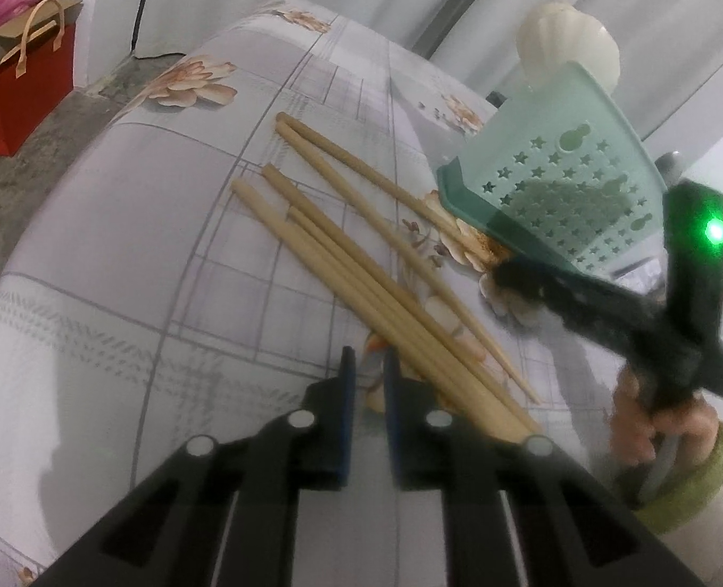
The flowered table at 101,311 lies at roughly 8.9 cm from the camera.
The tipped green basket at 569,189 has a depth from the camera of 19.3 cm.
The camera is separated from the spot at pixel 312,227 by 15.6 cm.
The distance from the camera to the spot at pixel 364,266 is 15.9 cm.
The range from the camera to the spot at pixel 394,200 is 20.1 cm.
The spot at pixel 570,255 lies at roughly 24.8 cm from the camera.
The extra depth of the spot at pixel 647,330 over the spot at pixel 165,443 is 2.8 cm.
